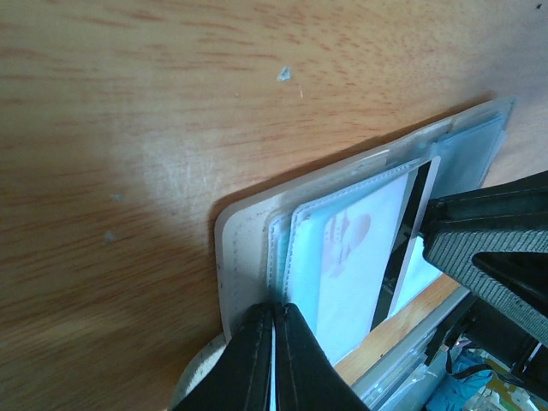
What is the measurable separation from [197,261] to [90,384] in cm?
3.3

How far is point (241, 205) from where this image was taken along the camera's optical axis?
0.072m

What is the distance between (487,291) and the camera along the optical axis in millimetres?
120

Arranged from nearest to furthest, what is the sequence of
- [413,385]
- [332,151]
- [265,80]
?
[265,80]
[332,151]
[413,385]

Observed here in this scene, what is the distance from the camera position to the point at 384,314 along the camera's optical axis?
151 mm

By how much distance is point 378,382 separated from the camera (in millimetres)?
276

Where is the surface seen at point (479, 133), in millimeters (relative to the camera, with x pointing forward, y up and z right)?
(142, 30, 89)

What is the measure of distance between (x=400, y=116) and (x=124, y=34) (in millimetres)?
84

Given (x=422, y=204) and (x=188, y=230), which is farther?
(x=422, y=204)

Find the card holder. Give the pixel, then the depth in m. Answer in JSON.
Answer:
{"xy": [243, 249], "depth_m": 0.077}

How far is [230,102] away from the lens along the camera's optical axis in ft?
0.198

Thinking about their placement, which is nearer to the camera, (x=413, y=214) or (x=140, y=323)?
(x=140, y=323)

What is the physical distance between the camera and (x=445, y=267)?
4.78 inches

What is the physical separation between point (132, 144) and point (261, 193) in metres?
0.032

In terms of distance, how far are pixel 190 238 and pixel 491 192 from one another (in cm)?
11.4

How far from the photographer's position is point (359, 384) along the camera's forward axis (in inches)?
9.65

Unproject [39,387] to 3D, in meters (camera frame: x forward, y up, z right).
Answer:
(0.061, -0.034, -0.043)

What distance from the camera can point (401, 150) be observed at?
107mm
